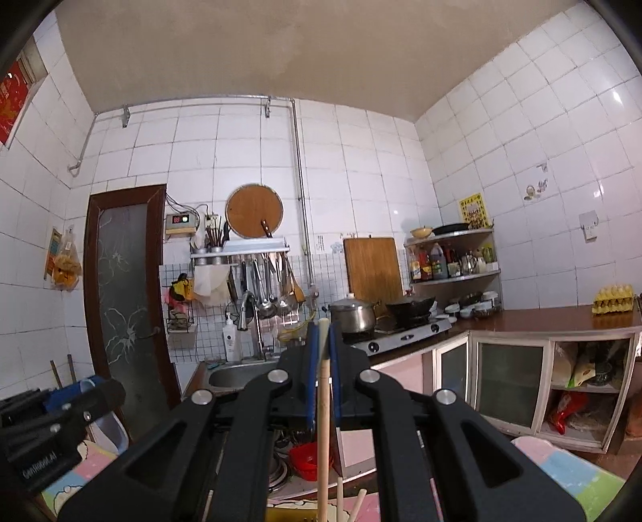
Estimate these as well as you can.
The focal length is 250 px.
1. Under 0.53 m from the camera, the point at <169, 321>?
No
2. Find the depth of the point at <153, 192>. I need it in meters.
1.31 m
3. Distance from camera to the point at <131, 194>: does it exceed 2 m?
No
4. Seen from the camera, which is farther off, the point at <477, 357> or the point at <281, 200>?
The point at <281, 200>
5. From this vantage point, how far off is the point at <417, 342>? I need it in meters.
1.22 m
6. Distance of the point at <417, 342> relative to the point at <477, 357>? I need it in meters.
0.44 m
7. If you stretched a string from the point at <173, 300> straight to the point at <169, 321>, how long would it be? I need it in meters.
0.12 m
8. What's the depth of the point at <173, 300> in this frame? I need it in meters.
1.20 m
